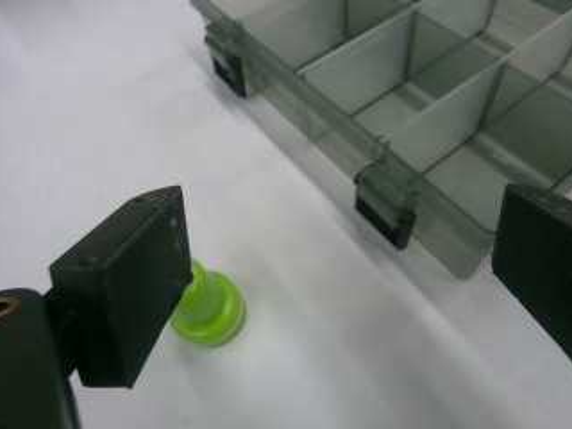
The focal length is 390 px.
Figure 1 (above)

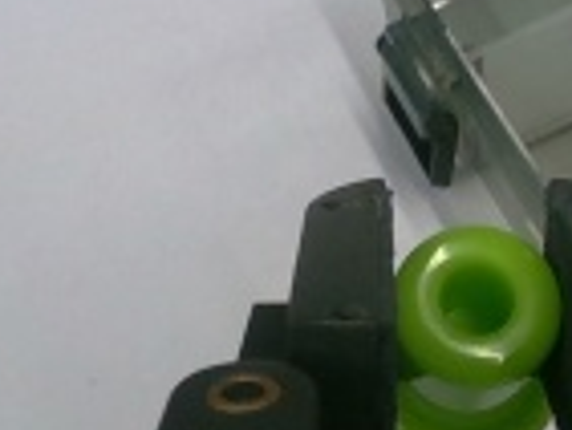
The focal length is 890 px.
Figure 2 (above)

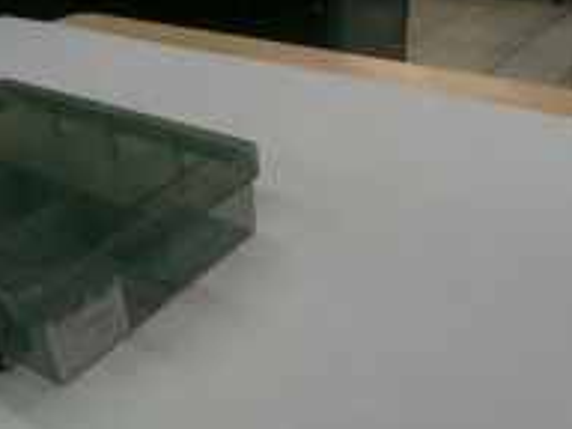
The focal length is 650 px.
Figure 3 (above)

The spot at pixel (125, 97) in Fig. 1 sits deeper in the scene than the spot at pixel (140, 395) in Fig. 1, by 8.5 cm.
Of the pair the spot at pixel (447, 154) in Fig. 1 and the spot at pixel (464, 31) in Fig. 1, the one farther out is the spot at pixel (464, 31) in Fig. 1.
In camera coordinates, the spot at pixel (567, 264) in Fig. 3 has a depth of 28.9 cm.
